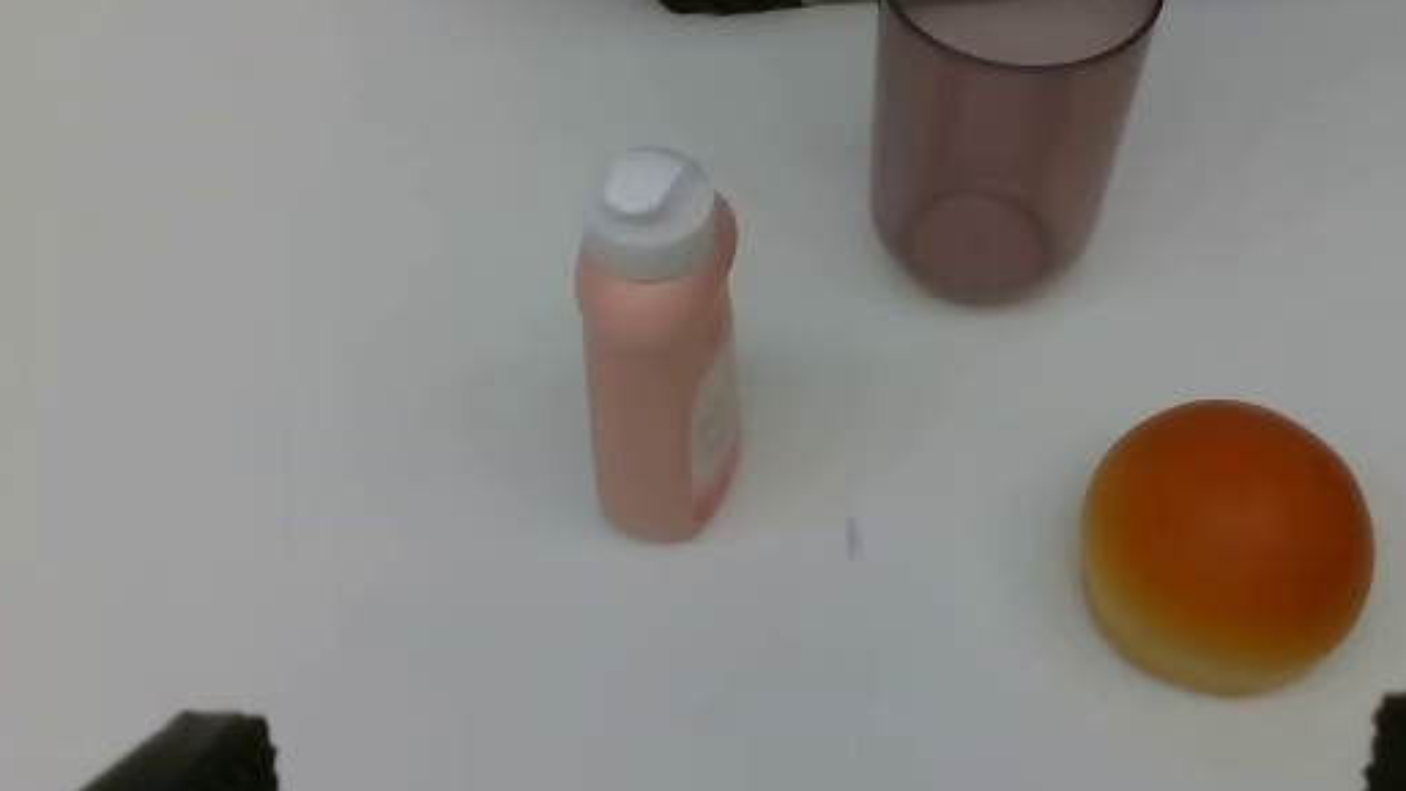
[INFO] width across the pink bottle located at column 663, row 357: 3.5 centimeters.
